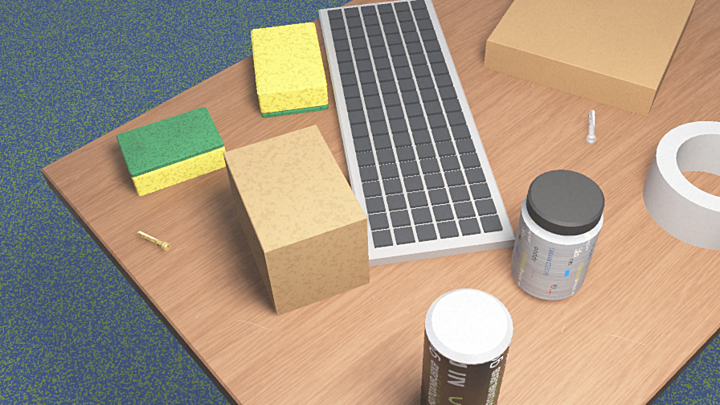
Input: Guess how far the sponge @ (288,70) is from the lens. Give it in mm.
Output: 781
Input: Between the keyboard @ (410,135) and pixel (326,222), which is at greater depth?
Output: keyboard @ (410,135)
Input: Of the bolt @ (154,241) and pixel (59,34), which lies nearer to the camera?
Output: bolt @ (154,241)
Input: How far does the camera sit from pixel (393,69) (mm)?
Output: 808
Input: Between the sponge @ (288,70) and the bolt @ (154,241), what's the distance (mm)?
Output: 224
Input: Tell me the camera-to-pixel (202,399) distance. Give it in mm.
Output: 1326
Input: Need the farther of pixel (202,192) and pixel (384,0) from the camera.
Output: pixel (384,0)
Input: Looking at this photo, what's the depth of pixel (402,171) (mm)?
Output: 709
